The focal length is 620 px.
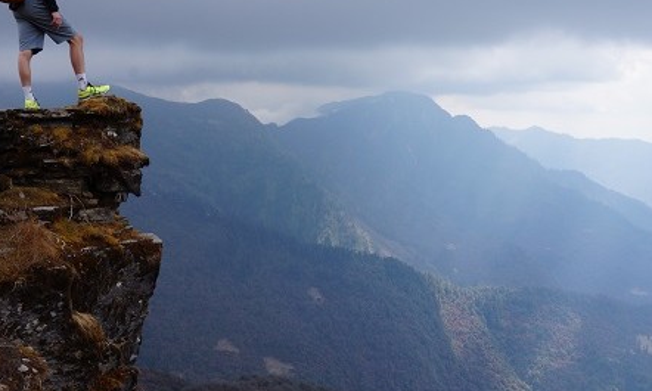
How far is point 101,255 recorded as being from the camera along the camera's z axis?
928 centimetres

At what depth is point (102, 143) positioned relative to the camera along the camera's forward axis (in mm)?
10894

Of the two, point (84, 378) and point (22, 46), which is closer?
point (84, 378)

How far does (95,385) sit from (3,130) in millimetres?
4381

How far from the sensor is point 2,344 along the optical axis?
5.75m

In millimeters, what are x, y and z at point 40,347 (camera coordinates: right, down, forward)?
(-3740, 1990, 7924)

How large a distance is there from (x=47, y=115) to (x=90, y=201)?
64.0 inches

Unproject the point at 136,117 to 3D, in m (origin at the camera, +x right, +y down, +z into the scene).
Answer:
(-3.65, -1.49, 11.87)

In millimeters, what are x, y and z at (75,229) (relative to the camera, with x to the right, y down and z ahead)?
(-3913, 533, 9551)

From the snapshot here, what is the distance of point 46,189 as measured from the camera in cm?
1010

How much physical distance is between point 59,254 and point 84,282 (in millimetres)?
559

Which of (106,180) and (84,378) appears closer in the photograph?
(84,378)

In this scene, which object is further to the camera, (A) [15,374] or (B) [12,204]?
(B) [12,204]

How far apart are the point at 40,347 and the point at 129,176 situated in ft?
12.0

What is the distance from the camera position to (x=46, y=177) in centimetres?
1020

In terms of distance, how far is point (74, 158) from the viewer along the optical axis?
1042 centimetres

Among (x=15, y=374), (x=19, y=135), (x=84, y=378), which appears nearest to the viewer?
(x=15, y=374)

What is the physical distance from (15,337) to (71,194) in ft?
10.9

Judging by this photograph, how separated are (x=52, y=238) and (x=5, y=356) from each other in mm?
3074

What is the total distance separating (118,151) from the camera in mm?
10887

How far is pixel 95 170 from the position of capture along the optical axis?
1058 centimetres

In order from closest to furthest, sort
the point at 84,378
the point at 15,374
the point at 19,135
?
the point at 15,374 < the point at 84,378 < the point at 19,135

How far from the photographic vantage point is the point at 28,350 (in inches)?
253
